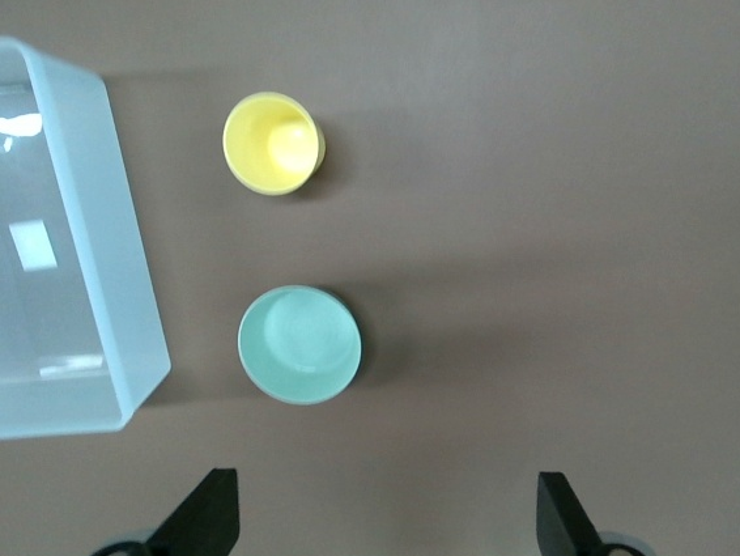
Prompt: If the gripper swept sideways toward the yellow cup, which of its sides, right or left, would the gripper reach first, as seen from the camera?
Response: Right.

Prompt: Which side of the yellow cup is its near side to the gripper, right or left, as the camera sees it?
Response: Right.

